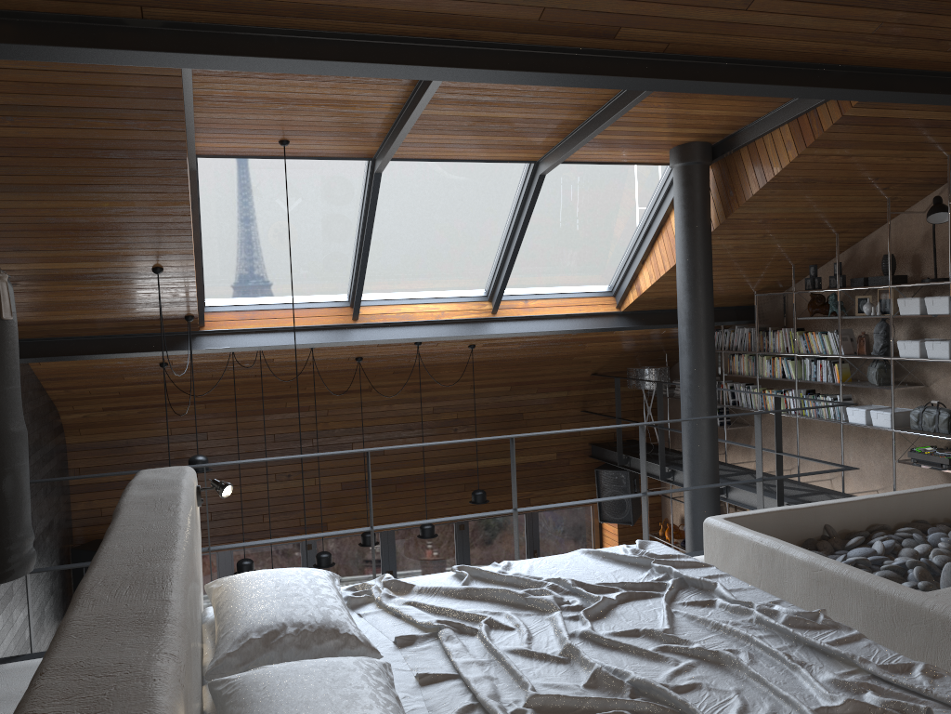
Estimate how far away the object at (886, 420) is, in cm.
679.3
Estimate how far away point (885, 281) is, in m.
6.745
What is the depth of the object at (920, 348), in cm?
648.7
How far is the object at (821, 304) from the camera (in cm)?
749.1
